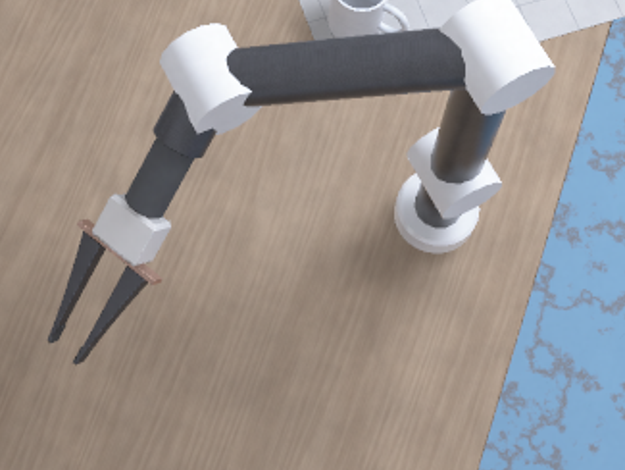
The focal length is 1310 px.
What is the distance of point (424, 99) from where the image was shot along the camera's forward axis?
5.297 ft

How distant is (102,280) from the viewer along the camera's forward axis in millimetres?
1514

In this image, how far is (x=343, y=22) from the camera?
1588mm

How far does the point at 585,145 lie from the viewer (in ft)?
7.695

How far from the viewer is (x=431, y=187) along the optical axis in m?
1.410

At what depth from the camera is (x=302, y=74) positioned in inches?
46.22
